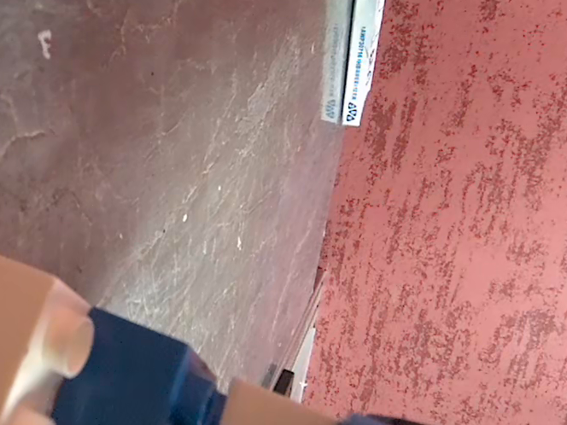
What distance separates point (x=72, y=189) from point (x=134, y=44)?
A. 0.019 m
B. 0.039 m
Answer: B
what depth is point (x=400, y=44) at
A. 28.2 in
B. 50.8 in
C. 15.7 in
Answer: A
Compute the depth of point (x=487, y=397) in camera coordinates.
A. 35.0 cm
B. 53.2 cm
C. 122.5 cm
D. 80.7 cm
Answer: D
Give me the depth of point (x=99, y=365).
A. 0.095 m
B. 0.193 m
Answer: A
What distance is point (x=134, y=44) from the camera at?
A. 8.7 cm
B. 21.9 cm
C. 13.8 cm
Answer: C
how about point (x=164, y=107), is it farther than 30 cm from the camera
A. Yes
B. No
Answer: B
